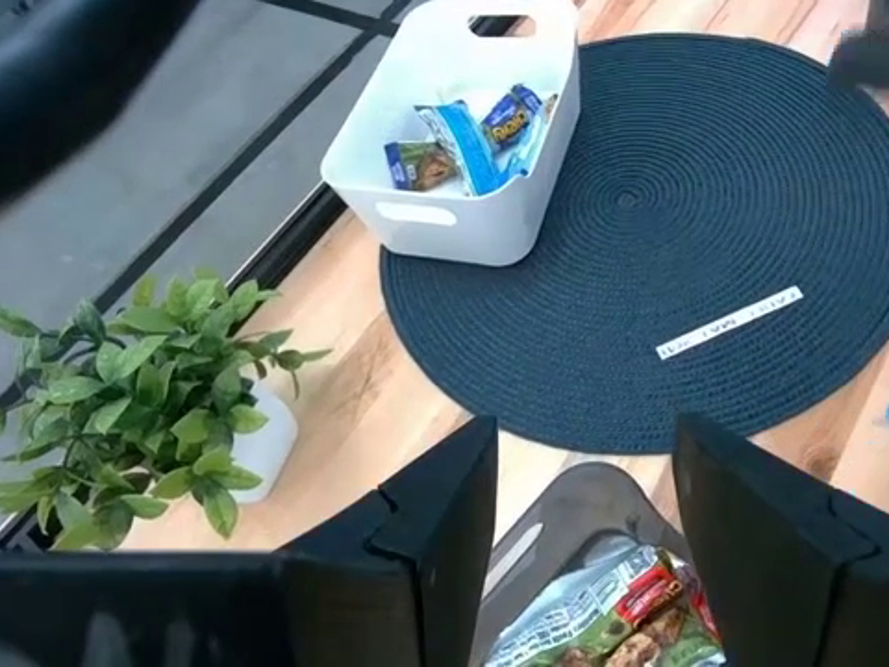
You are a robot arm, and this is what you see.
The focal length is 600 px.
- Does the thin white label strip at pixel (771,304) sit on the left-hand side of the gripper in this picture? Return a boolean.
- False
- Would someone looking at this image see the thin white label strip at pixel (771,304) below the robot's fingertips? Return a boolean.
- False
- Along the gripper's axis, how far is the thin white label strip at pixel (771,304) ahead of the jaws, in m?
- 0.265 metres
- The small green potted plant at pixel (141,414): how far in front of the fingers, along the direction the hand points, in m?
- 0.147 metres
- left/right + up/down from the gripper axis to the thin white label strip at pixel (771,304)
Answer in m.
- 0.138 metres right and 0.052 metres down
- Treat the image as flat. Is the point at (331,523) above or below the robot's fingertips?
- Below
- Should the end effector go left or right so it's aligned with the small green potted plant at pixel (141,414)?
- Left
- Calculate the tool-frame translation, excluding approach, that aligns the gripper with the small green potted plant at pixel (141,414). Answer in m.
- 0.190 metres left and 0.070 metres down
